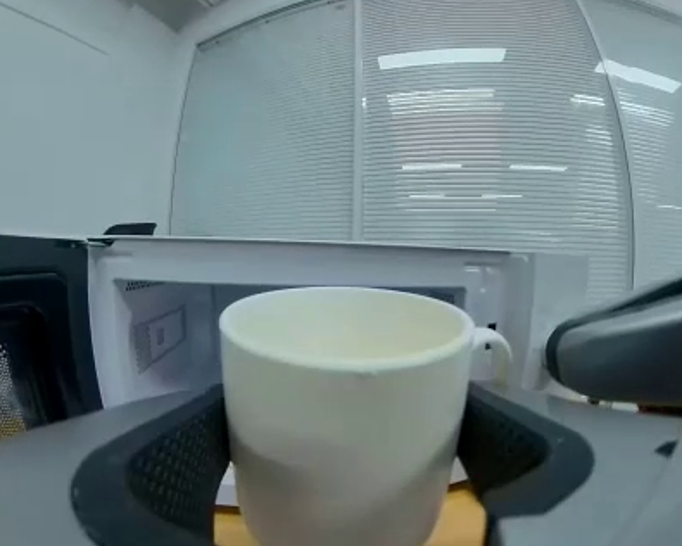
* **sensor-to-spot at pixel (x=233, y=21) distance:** 3.9 ft
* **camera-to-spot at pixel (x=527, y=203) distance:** 2.8 ft
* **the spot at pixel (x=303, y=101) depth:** 3.6 ft
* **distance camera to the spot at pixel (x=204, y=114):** 4.3 ft
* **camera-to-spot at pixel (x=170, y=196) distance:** 4.6 ft
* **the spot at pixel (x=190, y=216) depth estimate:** 4.5 ft
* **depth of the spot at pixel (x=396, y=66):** 3.1 ft
